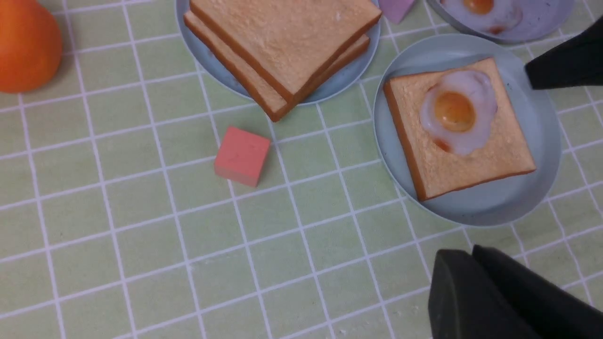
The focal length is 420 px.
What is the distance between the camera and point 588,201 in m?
0.42

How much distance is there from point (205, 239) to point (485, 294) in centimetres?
28.1

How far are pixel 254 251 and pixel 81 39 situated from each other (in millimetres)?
237

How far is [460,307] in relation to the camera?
0.296ft

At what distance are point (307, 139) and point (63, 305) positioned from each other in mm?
232

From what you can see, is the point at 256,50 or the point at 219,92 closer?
the point at 256,50

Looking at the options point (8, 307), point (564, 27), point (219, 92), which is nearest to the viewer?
point (8, 307)

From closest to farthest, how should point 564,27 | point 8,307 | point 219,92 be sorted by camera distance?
point 8,307 → point 219,92 → point 564,27

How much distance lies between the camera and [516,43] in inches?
17.66

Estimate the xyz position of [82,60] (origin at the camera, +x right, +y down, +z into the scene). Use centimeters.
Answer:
(-19.0, -9.8, 36.6)

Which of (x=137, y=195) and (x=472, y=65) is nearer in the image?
(x=137, y=195)

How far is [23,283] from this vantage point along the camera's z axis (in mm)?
315

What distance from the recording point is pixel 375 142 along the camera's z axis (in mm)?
393

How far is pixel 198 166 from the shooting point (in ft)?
1.18

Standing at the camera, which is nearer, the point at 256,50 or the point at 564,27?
the point at 256,50

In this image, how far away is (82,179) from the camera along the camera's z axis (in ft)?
1.12

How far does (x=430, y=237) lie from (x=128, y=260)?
25.4 centimetres

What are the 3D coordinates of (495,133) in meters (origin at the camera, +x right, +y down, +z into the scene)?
(0.178, -0.039, 0.396)

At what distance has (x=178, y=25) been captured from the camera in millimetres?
367

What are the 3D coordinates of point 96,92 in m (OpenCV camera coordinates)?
(-0.176, -0.069, 0.361)

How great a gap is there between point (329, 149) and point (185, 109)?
131 mm

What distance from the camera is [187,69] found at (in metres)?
0.38

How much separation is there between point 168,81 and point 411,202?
0.24 metres
